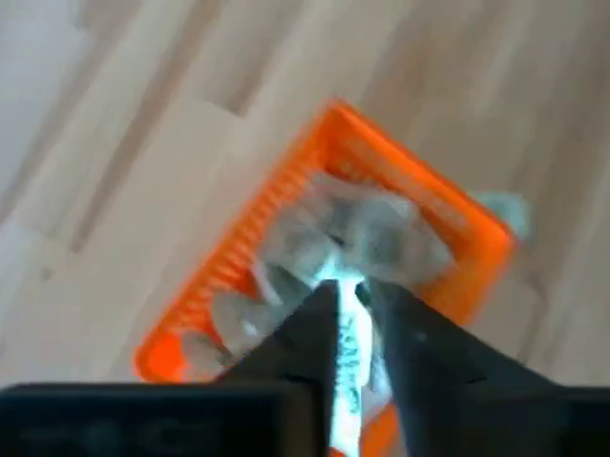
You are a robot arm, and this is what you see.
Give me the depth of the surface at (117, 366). Approx. 22.7 cm.
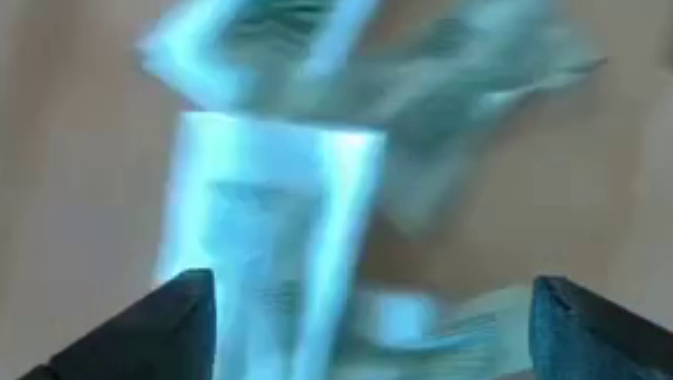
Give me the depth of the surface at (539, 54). Approx. 15.8 cm.
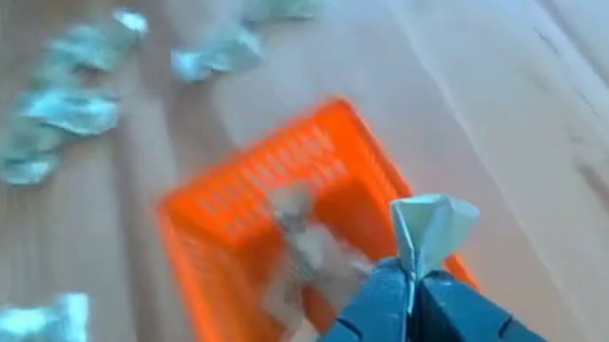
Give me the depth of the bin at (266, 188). Approx. 26.8 cm.
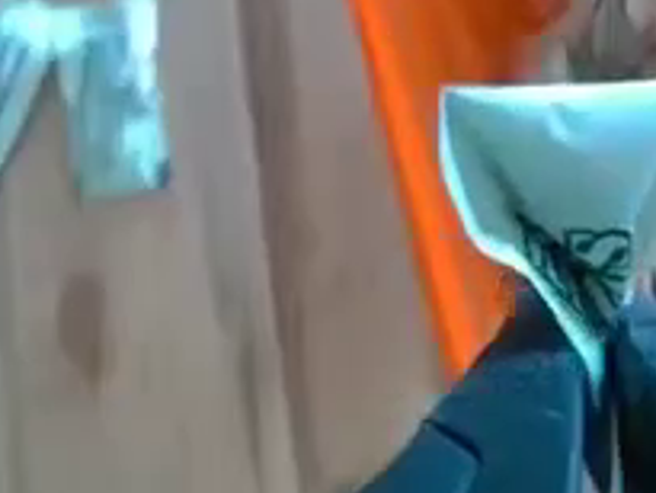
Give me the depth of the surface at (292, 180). Approx. 31.4 cm.
